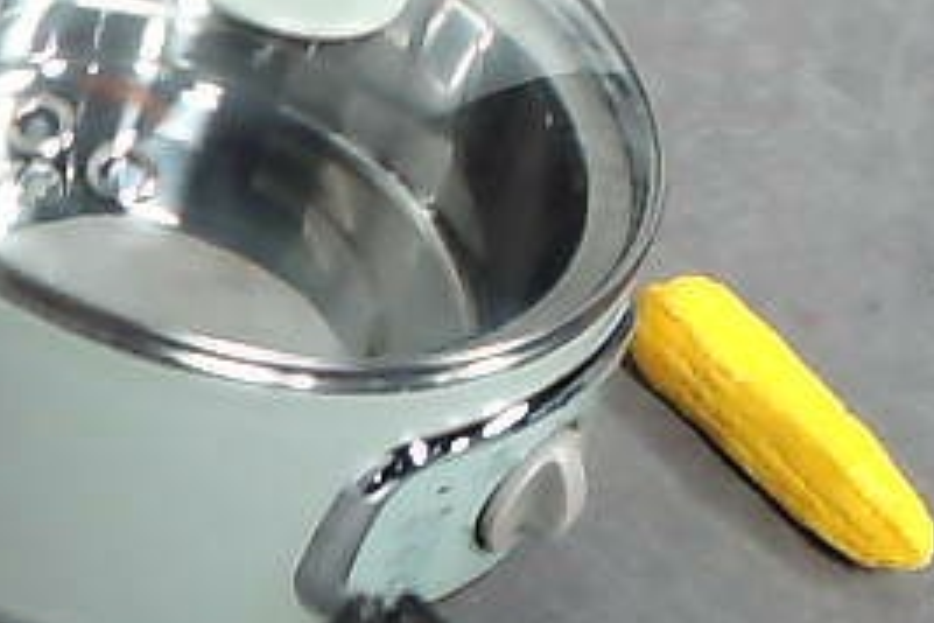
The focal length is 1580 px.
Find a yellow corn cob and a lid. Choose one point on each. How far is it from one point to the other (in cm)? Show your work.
Yellow corn cob: at (711, 351), depth: about 55.5 cm
Lid: at (197, 148), depth: about 52.6 cm
Offset in the image plane: about 18.9 cm
Depth offset = 55.5 - 52.6 = 2.9 cm
Straight-line distance = sqrt(offset in the image plane^2 + depth offset^2) = sqrt(18.9^2 + 2.9^2) = 19.1 cm
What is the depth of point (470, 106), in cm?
50.9
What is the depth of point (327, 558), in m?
0.39
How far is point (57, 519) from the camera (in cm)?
37.3
